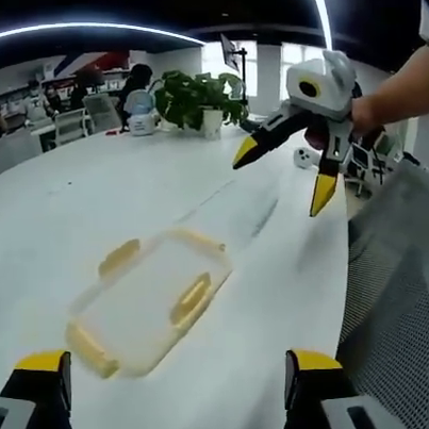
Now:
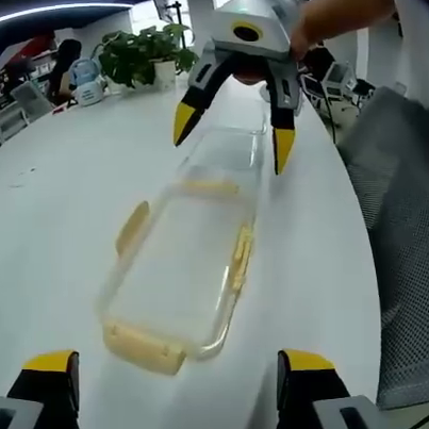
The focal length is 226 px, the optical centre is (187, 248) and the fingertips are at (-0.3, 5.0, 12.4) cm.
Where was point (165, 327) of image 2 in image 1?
[113, 341]
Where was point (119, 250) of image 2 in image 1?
[101, 273]
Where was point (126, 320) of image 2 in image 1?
[84, 326]
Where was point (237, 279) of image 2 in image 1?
[183, 321]
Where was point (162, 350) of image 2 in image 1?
[101, 355]
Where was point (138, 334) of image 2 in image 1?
[89, 338]
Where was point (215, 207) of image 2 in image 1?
[198, 258]
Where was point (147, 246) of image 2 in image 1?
[128, 275]
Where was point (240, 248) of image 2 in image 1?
[190, 296]
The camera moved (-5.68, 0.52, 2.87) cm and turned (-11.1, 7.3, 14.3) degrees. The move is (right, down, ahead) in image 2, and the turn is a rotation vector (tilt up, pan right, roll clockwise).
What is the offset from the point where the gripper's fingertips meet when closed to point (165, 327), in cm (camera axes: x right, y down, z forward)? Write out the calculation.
Same point in image 1: (113, 341)
Lens distortion: too large to triangulate
Depth by eye ≈ 16.6 cm
Right of the camera ≈ -1.7 cm
Down from the camera ≈ 6.1 cm
From the fingertips = (right, down, depth) − fingertips = (-1.7, 6.1, 16.6) − (-0.3, 5.0, 12.4) = (-1.4, 1.1, 4.2) cm
Between the fingers? no
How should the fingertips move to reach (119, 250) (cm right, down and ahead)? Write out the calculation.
Same point in image 1: (101, 273)
Lens distortion: too large to triangulate
Depth by eye ≈ 18.6 cm
Right of the camera ≈ -5.8 cm
Down from the camera ≈ 0.2 cm
From the fingertips = (right, down, depth) − fingertips = (-5.8, 0.2, 18.6) − (-0.3, 5.0, 12.4) = (-5.5, -4.8, 6.2) cm
Between the fingers? no
